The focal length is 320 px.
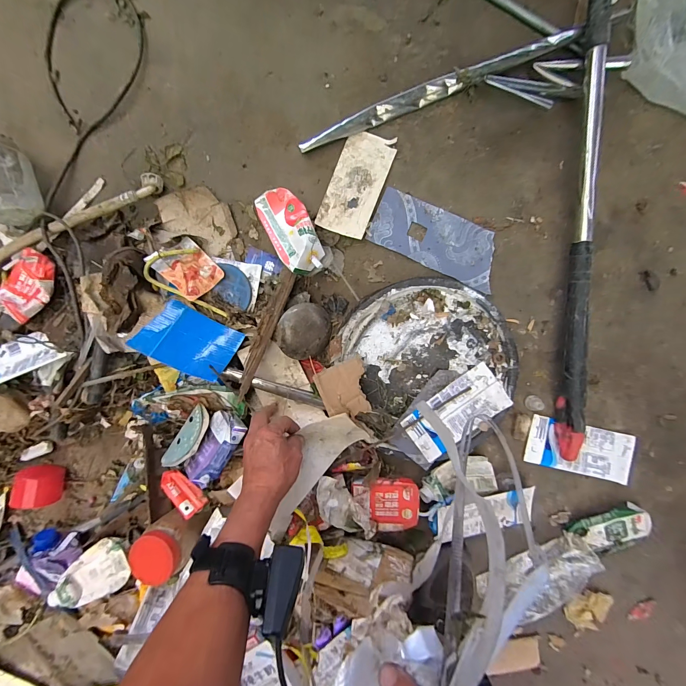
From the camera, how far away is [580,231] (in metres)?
0.480

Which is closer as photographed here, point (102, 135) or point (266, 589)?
point (266, 589)

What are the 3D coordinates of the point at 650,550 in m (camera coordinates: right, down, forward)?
(0.538, 0.362, 0.555)

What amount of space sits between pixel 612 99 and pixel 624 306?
325 millimetres

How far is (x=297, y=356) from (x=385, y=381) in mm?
151

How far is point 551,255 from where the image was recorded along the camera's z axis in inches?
20.61

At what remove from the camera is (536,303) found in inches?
20.93

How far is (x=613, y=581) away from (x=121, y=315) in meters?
0.931

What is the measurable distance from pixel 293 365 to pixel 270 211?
0.804 feet

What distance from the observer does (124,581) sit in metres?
0.552

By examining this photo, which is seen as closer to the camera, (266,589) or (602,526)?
(266,589)

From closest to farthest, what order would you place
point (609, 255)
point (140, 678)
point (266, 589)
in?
point (140, 678), point (266, 589), point (609, 255)

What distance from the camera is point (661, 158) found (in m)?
0.508

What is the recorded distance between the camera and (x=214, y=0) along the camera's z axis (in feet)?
1.618

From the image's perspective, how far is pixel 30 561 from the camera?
21.82 inches

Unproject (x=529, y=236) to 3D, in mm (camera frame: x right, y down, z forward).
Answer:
(307, -176, 524)

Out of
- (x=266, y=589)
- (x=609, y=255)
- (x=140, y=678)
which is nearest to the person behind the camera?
(x=140, y=678)

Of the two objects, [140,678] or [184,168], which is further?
[184,168]

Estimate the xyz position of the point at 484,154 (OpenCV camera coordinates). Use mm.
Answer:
(231, -308, 518)

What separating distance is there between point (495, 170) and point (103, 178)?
0.648 m

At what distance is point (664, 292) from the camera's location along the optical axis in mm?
521

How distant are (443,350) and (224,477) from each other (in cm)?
40.3

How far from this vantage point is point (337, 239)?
0.522 m
